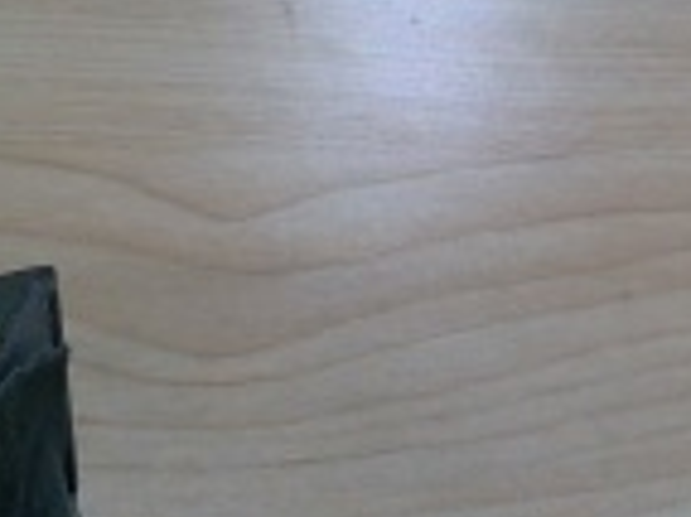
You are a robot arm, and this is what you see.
Distance of the spot at pixel <340, 268> from the lens, in meters? A rough figure will do. Digits only. Answer: 0.15
Please report the distance between the lens and the spot at pixel <147, 229>. In meters, please. A rough figure will do. Digits only. Answer: 0.15
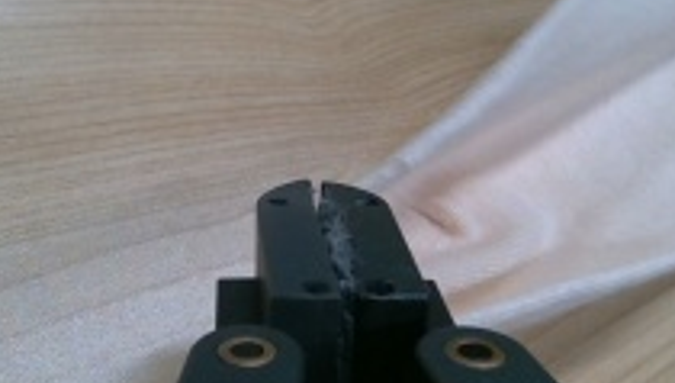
Distance of the spot at pixel <628, 233> from the lens, in meters? A rough figure will do. Digits only. Answer: 0.16
Please report the distance between the lens and the spot at pixel <104, 323>. In meters, please. A rough figure will do. Digits only. Answer: 0.11
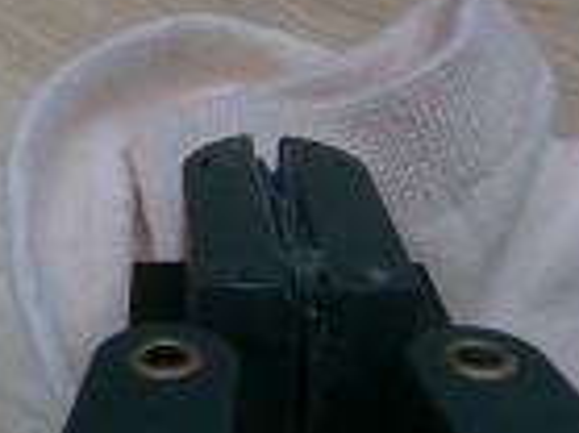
Distance of the spot at pixel <456, 231> from the lens, in meters? A rough figure will do. Digits only. Answer: 0.14
Please report the distance between the lens and the spot at pixel <385, 239>. In meters, please. A rough figure will do. Digits only. Answer: 0.09
